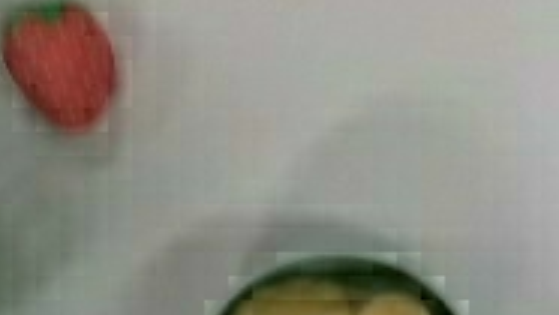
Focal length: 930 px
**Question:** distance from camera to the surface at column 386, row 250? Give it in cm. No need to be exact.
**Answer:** 44

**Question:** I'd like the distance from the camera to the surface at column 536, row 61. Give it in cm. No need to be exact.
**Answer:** 45

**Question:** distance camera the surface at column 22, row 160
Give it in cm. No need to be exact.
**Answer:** 46

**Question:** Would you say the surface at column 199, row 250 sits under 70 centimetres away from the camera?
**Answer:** Yes

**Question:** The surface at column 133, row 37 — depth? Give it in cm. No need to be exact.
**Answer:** 46

